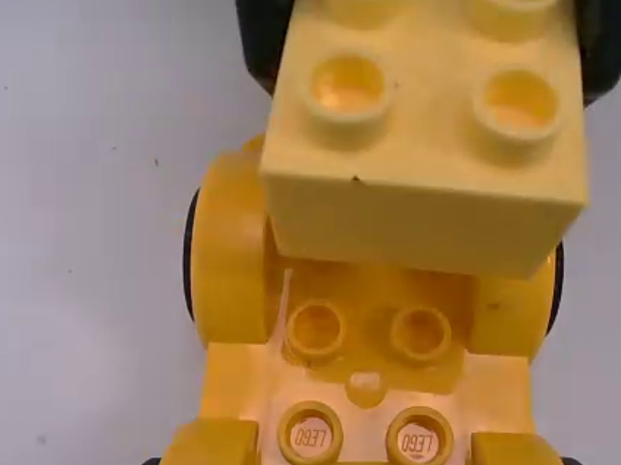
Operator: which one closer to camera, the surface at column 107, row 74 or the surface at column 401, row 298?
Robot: the surface at column 401, row 298
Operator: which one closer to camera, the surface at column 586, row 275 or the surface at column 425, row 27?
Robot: the surface at column 425, row 27
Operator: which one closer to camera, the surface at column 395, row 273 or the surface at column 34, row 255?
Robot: the surface at column 395, row 273
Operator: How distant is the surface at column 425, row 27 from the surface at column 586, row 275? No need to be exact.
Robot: 0.08 metres
